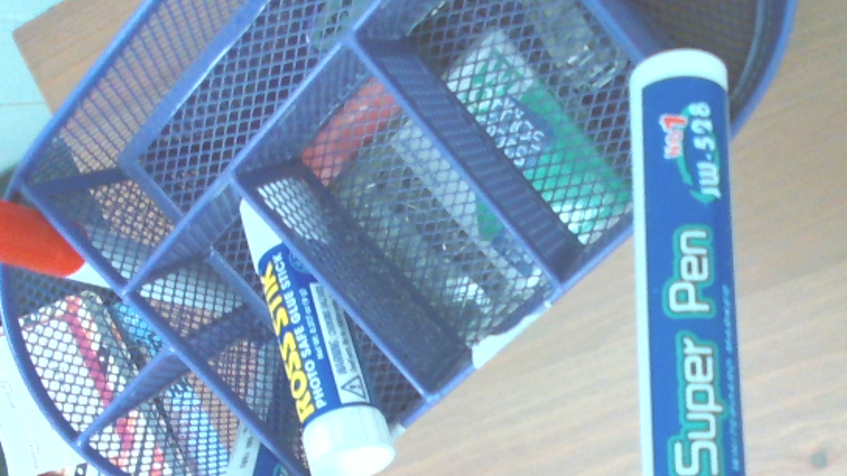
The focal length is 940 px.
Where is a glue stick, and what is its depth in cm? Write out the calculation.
Position in the image: (309, 372)
Edges: (279, 346), (346, 328)
Span in the image = sqrt((346 - 279)^2 + (346 - 328)^2) = 69 px
Actual span: about 1.7 cm
Depth = focal length * actual span / span in the image = 940 * 1.7 / 69 = 23.2 cm
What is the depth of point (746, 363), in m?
0.314
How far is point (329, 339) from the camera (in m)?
0.229
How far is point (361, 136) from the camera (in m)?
0.256
